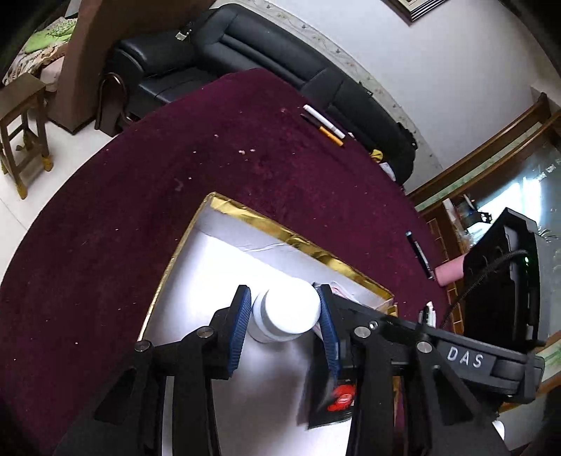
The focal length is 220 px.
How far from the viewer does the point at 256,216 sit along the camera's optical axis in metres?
0.144

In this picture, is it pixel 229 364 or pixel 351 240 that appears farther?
pixel 351 240

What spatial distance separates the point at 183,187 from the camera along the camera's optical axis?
0.515 ft

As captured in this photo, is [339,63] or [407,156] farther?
[407,156]

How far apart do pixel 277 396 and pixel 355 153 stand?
0.509m

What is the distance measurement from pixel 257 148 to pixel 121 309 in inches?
8.70

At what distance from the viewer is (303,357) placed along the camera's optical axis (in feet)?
0.501

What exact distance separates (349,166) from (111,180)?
1.321ft

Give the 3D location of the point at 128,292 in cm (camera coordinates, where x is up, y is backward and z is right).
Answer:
(-3.2, -10.1, -9.0)

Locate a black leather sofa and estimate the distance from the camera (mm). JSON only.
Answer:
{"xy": [266, 52], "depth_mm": 890}

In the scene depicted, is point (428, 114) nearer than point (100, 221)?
No

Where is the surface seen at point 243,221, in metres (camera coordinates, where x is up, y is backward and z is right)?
(0.011, -0.147, -0.026)

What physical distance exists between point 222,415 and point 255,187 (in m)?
0.200

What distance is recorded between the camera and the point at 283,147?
0.280 metres

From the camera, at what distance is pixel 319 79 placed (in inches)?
39.42

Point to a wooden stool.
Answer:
[21,133]

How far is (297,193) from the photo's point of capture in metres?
0.253

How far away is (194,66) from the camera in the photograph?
2.827 feet

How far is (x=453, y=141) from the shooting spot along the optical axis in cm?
124.4

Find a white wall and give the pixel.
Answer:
[438, 70]
